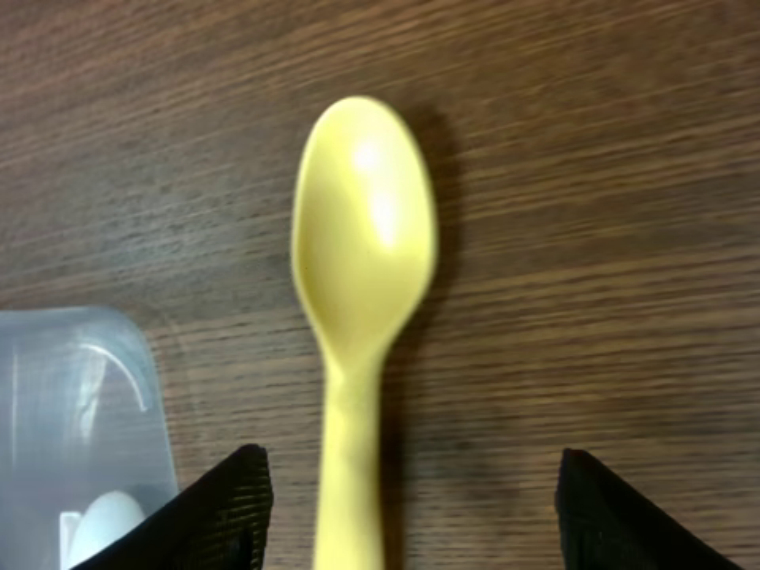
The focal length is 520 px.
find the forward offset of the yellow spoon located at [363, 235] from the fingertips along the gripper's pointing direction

32 millimeters.

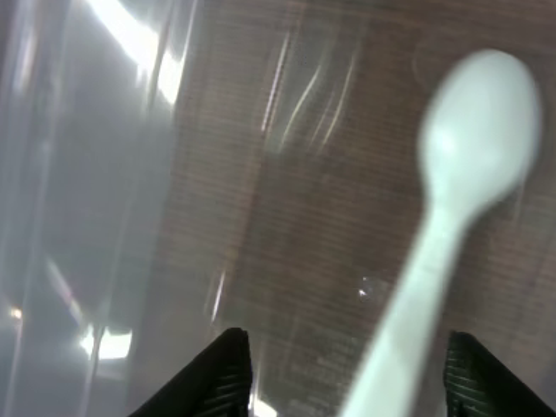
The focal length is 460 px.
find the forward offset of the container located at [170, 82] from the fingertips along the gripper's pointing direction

105 millimeters.

